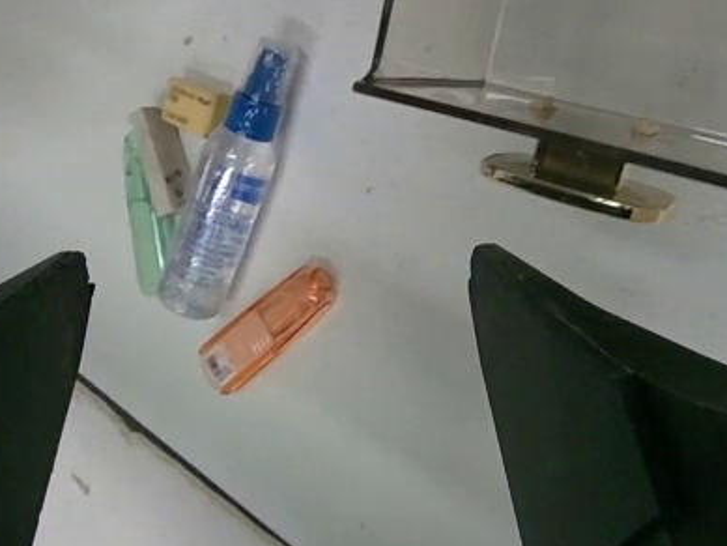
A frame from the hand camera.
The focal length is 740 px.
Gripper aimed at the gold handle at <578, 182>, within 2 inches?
no

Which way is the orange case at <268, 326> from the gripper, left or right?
Left, I think.

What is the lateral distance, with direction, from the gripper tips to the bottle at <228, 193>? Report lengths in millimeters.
Just about 28 millimeters left.

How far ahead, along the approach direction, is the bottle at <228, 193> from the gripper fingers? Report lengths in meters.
Roughly 0.121 meters ahead of the tips.

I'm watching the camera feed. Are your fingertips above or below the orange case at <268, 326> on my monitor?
The fingertips appear above the orange case at <268, 326> in the frame.

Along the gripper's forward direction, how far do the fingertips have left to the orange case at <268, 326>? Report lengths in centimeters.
Approx. 7.8 centimeters.

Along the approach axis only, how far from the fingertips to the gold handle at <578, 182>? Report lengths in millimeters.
Approx. 13 millimeters.

